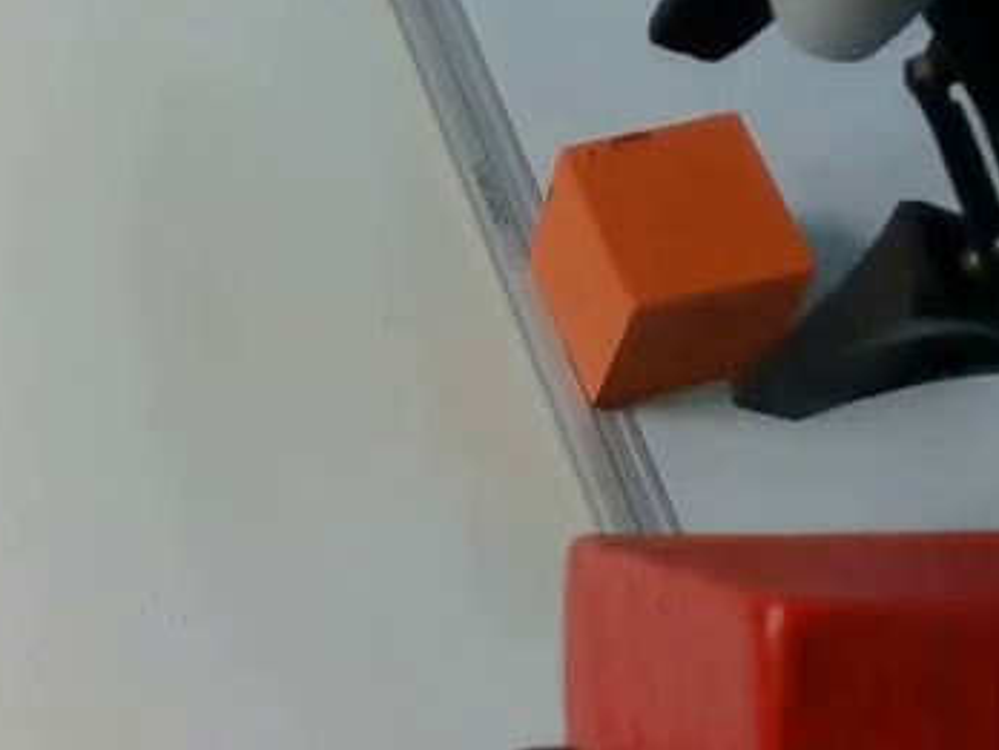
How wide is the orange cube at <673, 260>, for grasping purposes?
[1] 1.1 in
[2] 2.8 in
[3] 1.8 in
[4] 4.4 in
2

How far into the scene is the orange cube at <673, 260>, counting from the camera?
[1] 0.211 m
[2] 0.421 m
2

